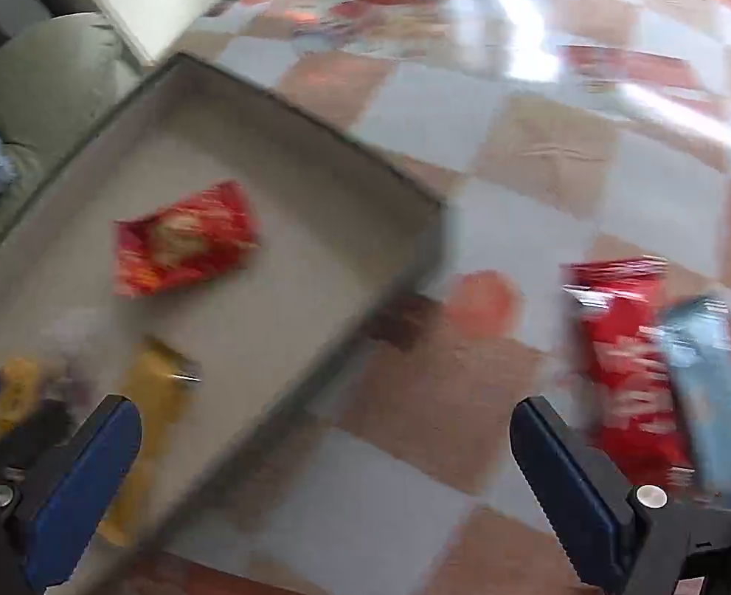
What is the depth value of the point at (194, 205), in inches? It's roughly 8 inches from the lens.
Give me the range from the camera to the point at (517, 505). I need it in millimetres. Estimated at 153 millimetres.
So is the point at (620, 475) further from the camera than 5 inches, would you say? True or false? false
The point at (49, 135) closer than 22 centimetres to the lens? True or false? false
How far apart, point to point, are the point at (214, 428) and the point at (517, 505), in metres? That's roughly 0.13 metres.
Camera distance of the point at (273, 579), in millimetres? 159 millimetres or so.
